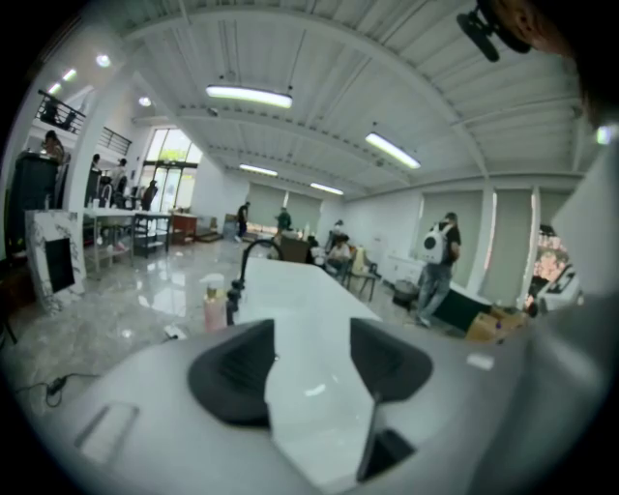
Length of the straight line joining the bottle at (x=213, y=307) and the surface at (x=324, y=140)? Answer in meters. That's roughly 3.102 m.
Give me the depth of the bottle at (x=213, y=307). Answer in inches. Roughly 10.9 in.
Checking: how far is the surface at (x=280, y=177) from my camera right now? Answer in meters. It's 4.720 m away.
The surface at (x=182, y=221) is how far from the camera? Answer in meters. Somewhere near 2.856 m.
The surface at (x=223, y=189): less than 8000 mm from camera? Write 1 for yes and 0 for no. 1
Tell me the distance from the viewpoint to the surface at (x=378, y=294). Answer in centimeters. The surface at (x=378, y=294) sits about 268.6 cm away.
